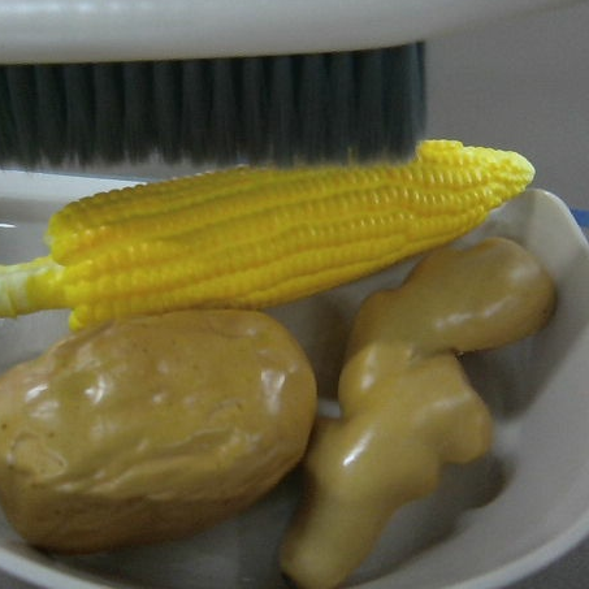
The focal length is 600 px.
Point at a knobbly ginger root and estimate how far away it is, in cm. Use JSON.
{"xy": [405, 408], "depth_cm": 17.6}
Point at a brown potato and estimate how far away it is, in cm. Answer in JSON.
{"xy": [144, 421], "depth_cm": 14.2}
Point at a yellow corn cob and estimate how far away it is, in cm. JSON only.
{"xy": [263, 232], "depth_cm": 17.5}
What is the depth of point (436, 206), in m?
0.194
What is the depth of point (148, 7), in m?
0.105
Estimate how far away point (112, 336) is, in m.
0.154
